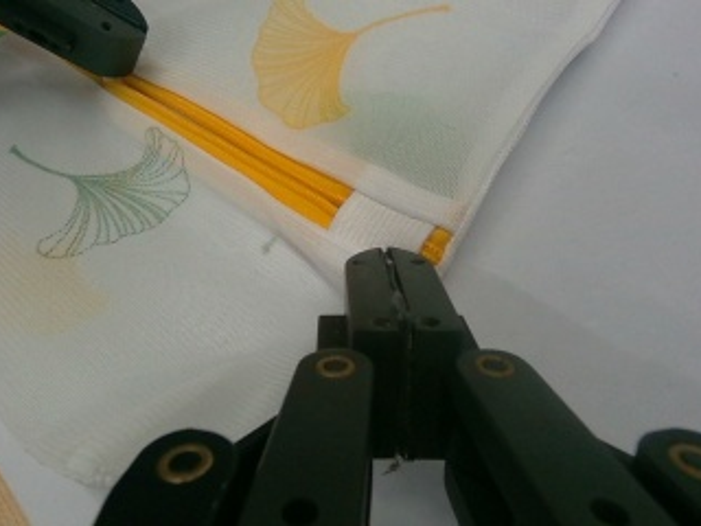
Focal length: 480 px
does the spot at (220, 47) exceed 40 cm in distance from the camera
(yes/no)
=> No
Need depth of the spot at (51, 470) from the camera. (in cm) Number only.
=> 11.5
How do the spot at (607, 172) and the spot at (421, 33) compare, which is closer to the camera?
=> spot at (607, 172)
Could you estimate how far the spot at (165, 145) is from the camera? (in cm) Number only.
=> 15.0
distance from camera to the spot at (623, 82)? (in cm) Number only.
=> 12.1
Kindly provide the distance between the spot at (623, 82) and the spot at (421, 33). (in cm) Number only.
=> 5.8
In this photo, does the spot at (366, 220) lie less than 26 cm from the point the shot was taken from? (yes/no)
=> Yes
